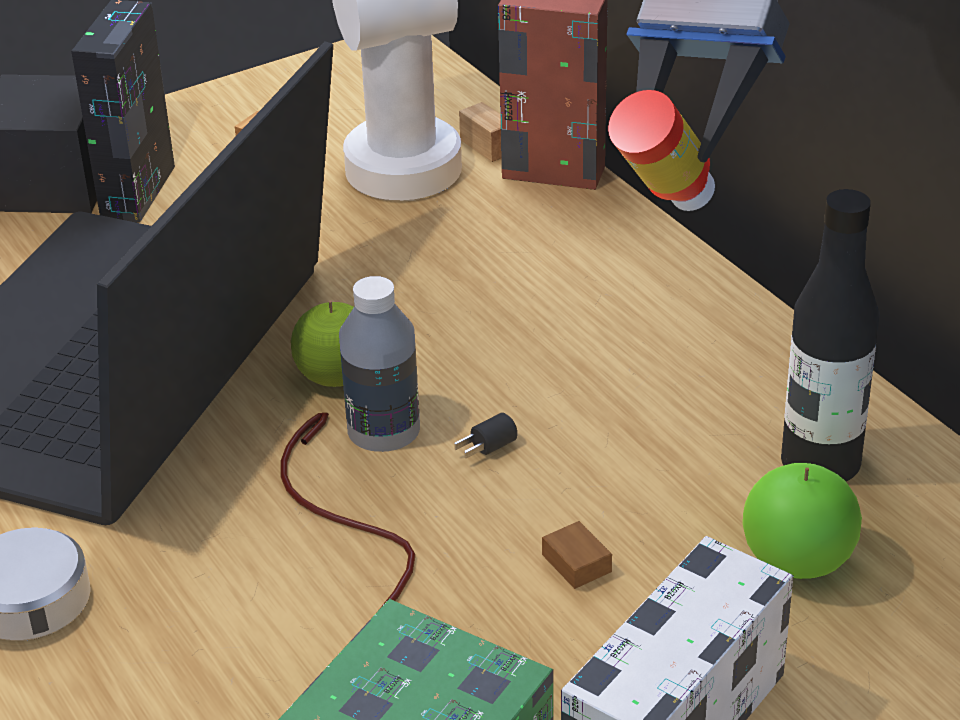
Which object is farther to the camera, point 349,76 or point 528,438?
point 349,76

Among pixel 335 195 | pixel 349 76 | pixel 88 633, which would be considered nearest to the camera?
pixel 88 633

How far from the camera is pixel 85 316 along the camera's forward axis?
1608 mm

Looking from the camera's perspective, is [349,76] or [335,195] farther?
[349,76]

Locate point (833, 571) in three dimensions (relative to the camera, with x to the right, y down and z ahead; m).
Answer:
(0.249, 0.149, 1.360)

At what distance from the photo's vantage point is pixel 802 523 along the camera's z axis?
4.287 feet

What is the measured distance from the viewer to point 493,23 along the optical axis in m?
2.002

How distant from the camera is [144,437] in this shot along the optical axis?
1418 millimetres

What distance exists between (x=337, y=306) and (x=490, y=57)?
1.945 ft

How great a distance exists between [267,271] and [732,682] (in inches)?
21.81

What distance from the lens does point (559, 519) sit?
141.0 centimetres

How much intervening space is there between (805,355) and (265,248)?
44.2 cm

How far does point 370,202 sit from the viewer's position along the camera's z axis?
175.9 centimetres

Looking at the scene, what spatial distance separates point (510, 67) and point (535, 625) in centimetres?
58.8

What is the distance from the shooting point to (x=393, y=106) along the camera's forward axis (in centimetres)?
172.1

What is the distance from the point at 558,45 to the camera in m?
1.686

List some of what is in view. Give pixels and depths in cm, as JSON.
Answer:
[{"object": "bottle", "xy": [662, 149], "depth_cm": 116.1}, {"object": "charger", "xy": [489, 435], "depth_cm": 145.7}]

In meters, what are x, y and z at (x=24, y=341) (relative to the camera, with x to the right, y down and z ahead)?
(-0.374, -0.015, 1.583)
